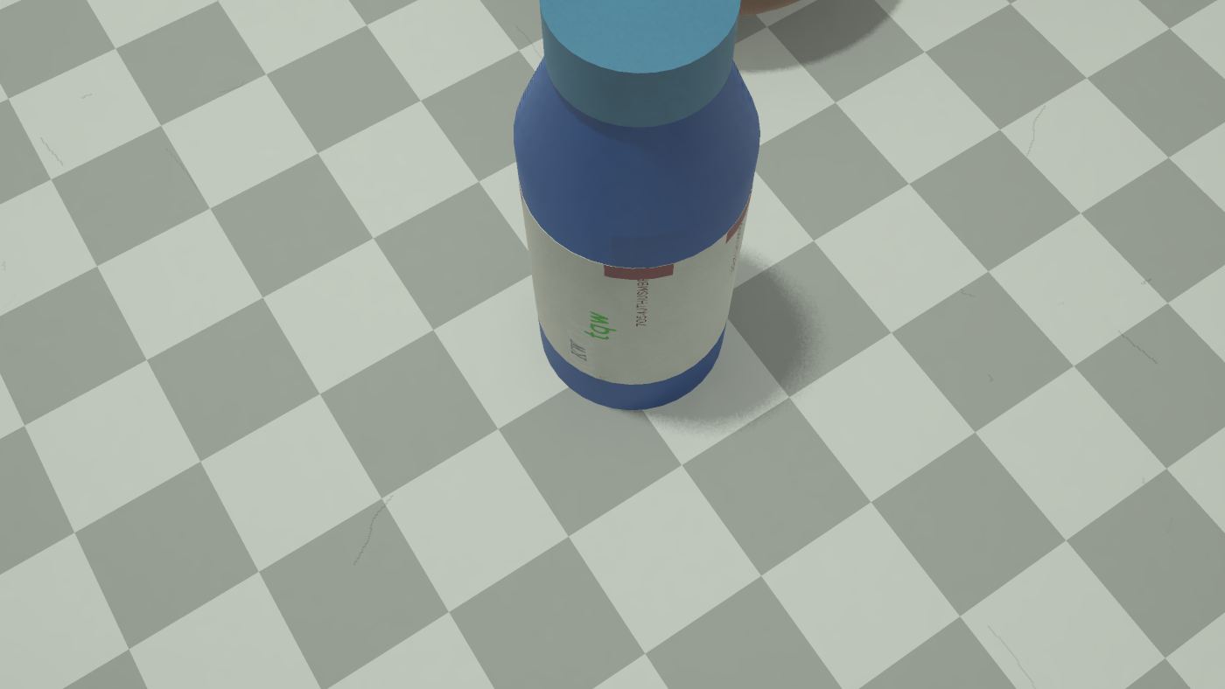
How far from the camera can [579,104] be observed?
0.178 m

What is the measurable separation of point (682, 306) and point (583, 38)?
0.067 metres

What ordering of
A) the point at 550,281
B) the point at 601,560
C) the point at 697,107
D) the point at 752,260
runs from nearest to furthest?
the point at 697,107 → the point at 550,281 → the point at 601,560 → the point at 752,260

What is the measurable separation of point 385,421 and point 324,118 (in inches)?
3.42

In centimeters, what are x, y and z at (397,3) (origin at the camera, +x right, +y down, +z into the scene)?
(-5.8, -9.3, 31.5)

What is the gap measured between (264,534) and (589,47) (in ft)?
0.458

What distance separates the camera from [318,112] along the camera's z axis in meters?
0.300

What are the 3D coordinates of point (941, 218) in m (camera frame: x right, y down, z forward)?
(0.081, -0.031, 0.286)

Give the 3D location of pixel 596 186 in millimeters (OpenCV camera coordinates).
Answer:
(-3, -26, 189)

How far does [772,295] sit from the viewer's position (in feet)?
0.908

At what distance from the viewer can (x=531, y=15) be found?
0.314m

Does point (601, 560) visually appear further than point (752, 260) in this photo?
No

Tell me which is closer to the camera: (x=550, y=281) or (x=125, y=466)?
(x=550, y=281)

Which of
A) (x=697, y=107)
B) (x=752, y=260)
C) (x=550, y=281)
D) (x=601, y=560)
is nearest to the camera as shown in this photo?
(x=697, y=107)

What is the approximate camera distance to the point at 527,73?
30.5 cm

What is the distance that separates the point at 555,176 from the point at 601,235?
0.013m

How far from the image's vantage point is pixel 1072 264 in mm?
280

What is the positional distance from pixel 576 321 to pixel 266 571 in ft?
0.287

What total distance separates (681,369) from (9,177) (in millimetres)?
178

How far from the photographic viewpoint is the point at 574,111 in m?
0.182

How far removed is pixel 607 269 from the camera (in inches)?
8.10

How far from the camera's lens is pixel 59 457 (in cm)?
26.0
